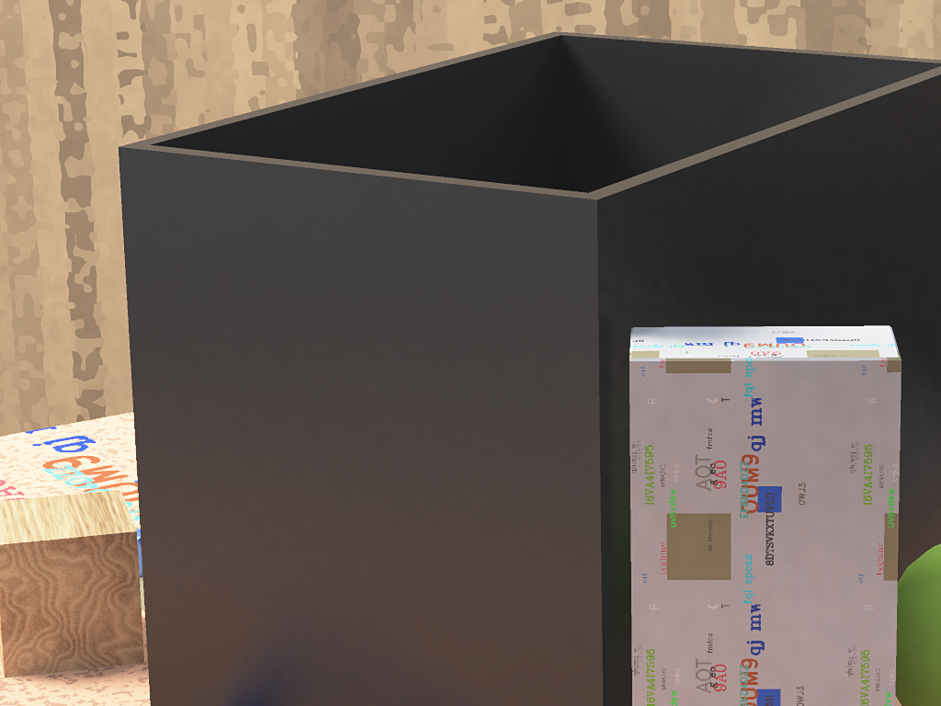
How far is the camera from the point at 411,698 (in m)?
0.98

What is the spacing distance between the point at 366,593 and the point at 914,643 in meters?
0.20

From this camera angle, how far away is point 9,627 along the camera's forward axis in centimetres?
109.2

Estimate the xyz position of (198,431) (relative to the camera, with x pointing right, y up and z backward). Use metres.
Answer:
(-0.099, -0.029, -1.008)

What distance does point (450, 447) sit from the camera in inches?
37.25

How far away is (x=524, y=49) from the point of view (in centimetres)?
120.3

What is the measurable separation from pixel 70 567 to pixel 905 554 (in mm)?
338

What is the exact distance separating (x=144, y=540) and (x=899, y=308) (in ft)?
1.02

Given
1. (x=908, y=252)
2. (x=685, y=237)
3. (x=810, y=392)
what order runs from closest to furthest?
(x=810, y=392) → (x=685, y=237) → (x=908, y=252)

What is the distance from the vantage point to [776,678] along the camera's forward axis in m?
0.90

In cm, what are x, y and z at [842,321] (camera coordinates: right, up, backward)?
(14.2, 1.2, -105.7)

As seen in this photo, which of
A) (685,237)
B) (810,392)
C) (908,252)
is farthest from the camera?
(908,252)

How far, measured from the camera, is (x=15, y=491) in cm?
132.9

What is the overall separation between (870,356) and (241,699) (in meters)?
0.29

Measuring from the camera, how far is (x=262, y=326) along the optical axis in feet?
3.21

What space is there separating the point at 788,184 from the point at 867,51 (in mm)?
2494

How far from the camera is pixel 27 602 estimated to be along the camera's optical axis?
109.1 centimetres

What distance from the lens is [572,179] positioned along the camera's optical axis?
1242 millimetres

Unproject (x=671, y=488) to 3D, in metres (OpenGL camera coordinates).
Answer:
(0.064, -0.043, -0.882)

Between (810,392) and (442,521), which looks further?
(442,521)

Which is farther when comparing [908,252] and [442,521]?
[908,252]

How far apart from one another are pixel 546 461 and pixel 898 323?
232 mm

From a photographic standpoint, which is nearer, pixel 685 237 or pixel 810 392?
pixel 810 392
